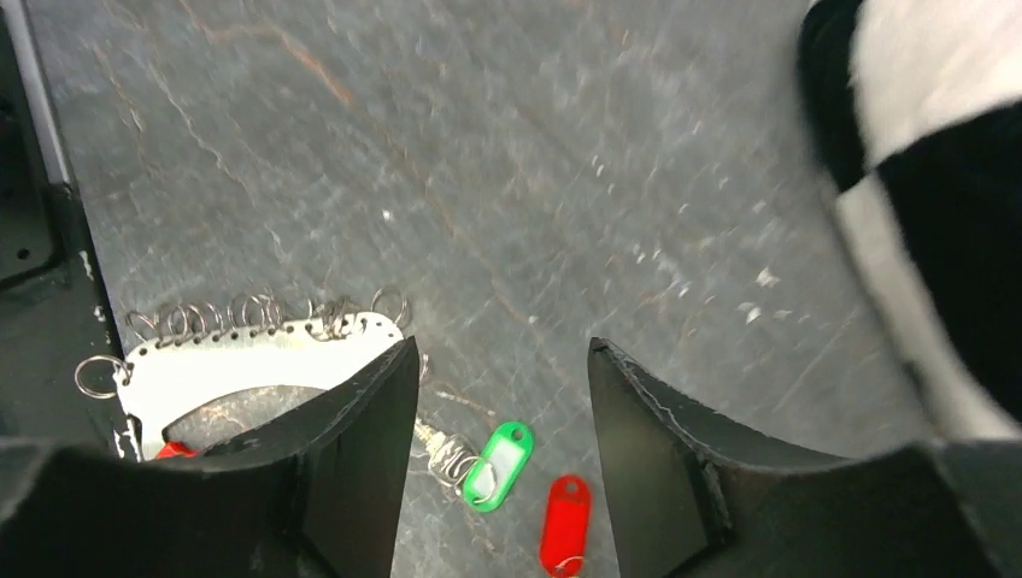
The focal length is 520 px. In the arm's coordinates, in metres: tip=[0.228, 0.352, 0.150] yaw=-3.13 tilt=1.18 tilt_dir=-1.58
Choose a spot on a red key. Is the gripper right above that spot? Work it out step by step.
Red key: at (565, 526)
Spot straight below the gripper: (493, 396)
Offset right in the image ≈ 0.037 m
Offset up in the image ≈ -0.065 m
Image right, in the arm's axes = (cos(yaw), sin(yaw)) = (cos(-3.13), sin(-3.13)) = (-1.000, -0.012)
Image up, in the arm's axes = (-sin(yaw), cos(yaw)) = (0.012, -1.000)
Move = offset right * image right + offset up * image up = 0.037 * (-1.000, -0.012) + (-0.065) * (0.012, -1.000) = (-0.038, 0.065) m
Goal = tip + move = (0.228, 0.352) + (-0.038, 0.065) = (0.190, 0.417) m
Distance to move = sqrt((-0.038)^2 + 0.065^2) = 0.075 m
Lined up (within 0.02 m)? 0.075 >= 0.02, so no
